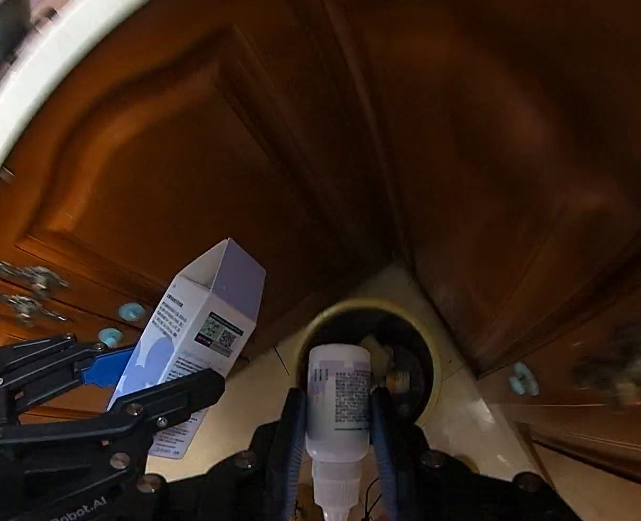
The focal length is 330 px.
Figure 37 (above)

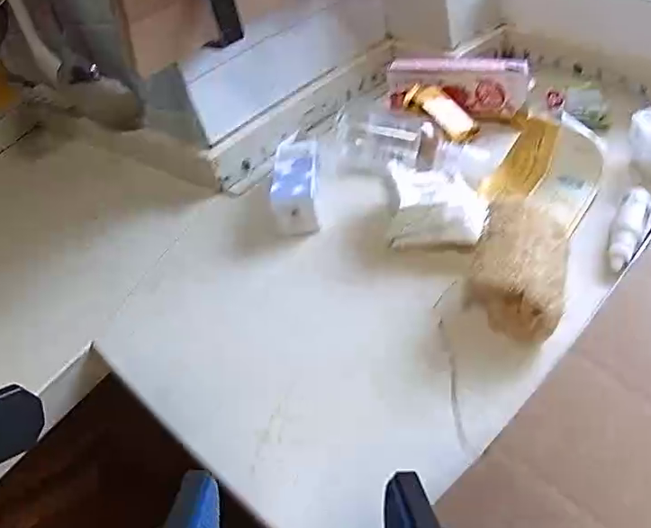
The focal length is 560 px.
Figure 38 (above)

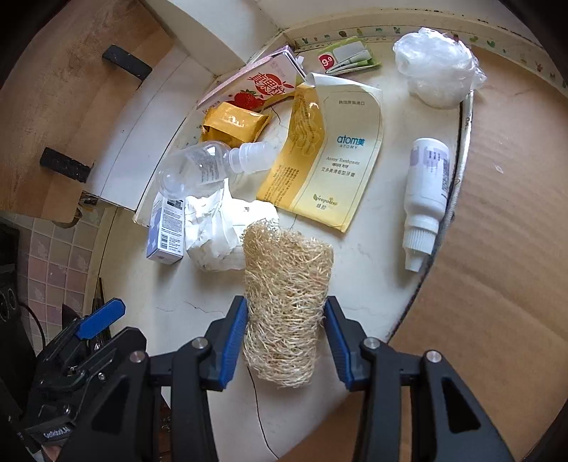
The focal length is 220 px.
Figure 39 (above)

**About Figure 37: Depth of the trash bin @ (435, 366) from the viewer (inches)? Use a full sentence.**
Along the camera's viewing axis, the trash bin @ (435, 366) is 17.5 inches out.

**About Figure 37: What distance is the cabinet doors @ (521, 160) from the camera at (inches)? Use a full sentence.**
The cabinet doors @ (521, 160) appear at a camera distance of 4.9 inches.

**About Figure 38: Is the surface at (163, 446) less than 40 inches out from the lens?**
yes

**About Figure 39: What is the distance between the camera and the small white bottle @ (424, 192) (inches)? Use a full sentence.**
Measured from the camera, the small white bottle @ (424, 192) is 3.6 inches away.

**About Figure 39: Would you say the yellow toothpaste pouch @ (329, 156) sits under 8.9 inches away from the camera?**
yes

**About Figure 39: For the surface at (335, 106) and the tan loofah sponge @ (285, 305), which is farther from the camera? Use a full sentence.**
Of the surface at (335, 106) and the tan loofah sponge @ (285, 305), the more remote from the camera is the surface at (335, 106).

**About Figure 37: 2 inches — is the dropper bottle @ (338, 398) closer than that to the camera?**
no

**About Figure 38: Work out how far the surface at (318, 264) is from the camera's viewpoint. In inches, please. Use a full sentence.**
From where the picture was taken, the surface at (318, 264) is about 16.3 inches away.

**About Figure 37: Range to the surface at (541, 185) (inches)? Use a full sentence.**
The depth at the surface at (541, 185) is 4.7 inches.

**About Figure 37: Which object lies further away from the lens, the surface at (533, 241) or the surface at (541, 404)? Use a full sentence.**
Of the two, the surface at (533, 241) and the surface at (541, 404), the farther is the surface at (541, 404).

